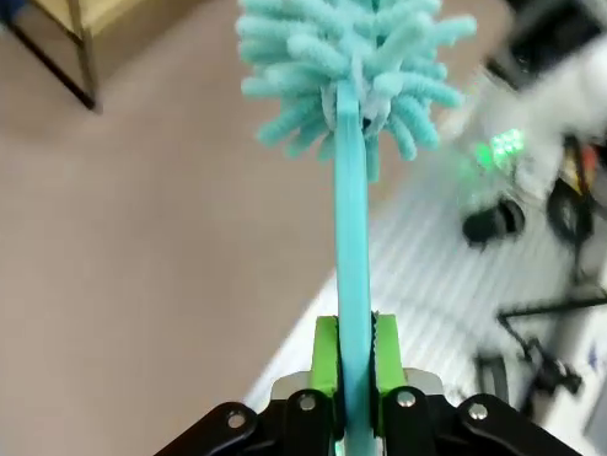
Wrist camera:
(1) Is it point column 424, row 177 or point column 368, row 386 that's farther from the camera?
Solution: point column 424, row 177
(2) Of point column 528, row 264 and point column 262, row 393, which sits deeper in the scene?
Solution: point column 528, row 264
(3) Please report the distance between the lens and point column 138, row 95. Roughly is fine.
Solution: about 55 centimetres
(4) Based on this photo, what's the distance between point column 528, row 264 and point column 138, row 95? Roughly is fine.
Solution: about 83 centimetres
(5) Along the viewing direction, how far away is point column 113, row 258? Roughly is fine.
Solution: about 50 centimetres
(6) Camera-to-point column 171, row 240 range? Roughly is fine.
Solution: about 53 centimetres
